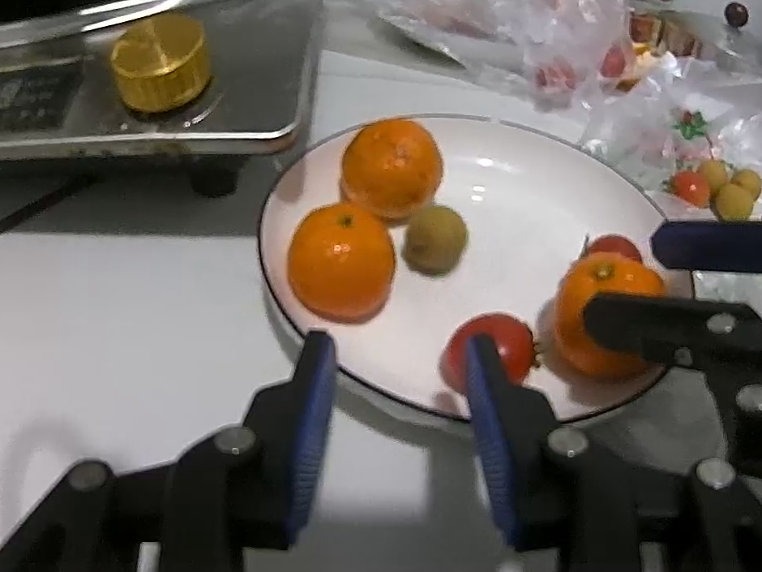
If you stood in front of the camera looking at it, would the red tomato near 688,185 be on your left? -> yes
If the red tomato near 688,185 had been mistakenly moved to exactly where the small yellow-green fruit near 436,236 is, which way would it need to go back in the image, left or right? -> right
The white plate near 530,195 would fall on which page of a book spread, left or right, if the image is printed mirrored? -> left
